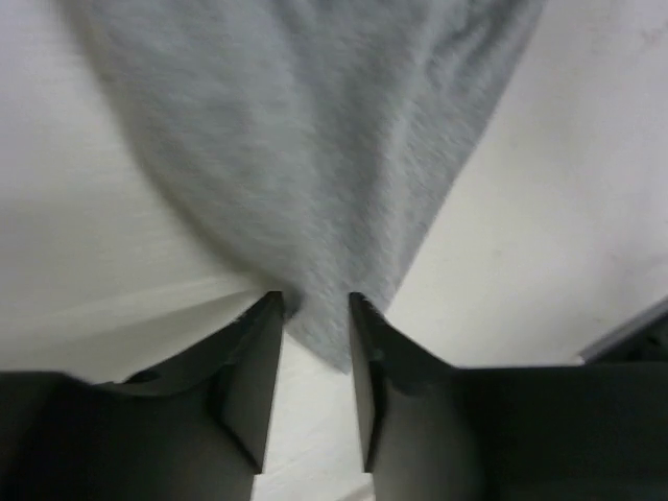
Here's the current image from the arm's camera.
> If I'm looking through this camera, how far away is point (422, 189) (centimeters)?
approx. 19.2 centimeters
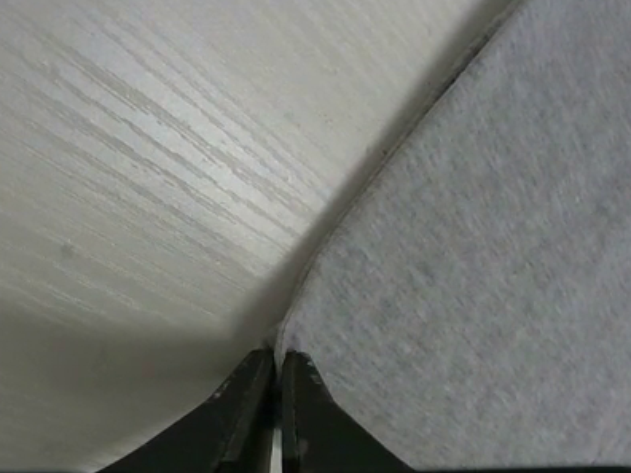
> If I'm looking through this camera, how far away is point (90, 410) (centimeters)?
approx. 12.8 centimeters
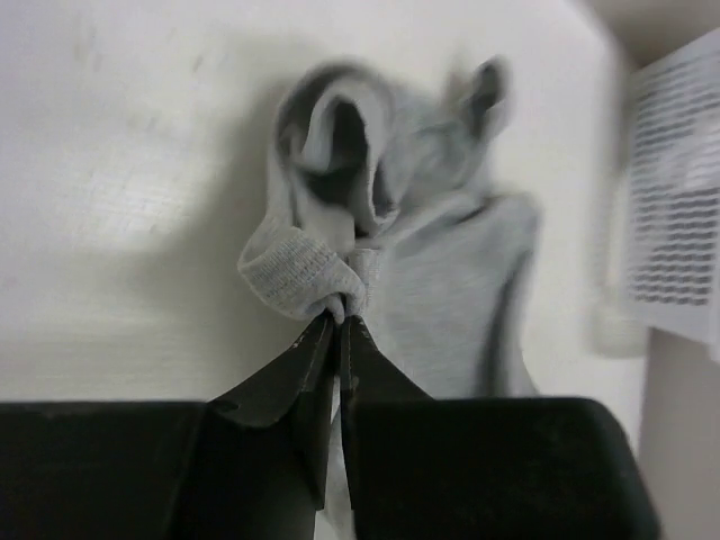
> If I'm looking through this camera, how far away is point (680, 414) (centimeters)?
approx. 59.4 centimeters
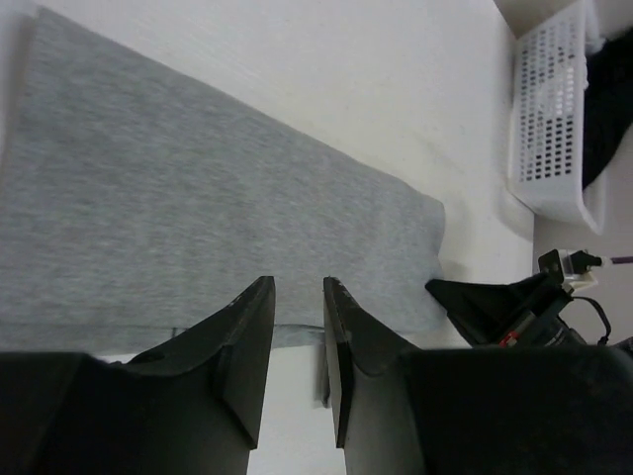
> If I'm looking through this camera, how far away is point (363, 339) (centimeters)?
approx. 8.4 centimeters
